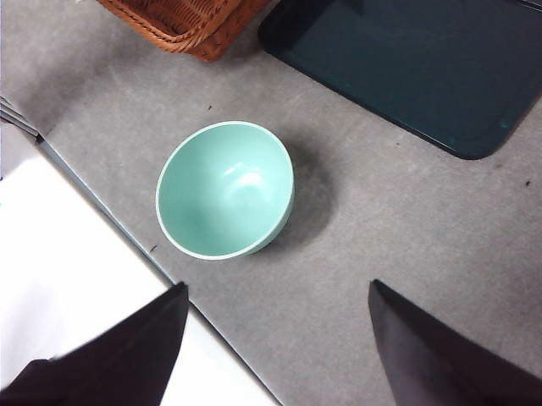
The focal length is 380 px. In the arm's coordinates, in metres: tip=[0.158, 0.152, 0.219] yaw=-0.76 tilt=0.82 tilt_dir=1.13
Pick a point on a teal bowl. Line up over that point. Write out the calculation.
Teal bowl: pixel (224, 190)
Where the gripper would land: (357, 333)
Error right in the picture: about -0.113 m
Error up in the picture: about 0.129 m
Picture right, in the arm's axes = (cos(yaw), sin(yaw)) = (cos(-0.76), sin(-0.76)) = (0.725, -0.689)
Picture up, in the arm's axes = (-sin(yaw), cos(yaw)) = (0.689, 0.725)
Move = error right * picture right + error up * picture up = -0.113 * (0.725, -0.689) + 0.129 * (0.689, 0.725) = (0.007, 0.171) m
Goal = tip + move = (0.158, 0.152) + (0.007, 0.171) = (0.165, 0.323) m
Length of the move = sqrt(0.007^2 + 0.171^2) = 0.171 m
Lined up before the move (within 0.02 m)? 0.171 >= 0.02, so no
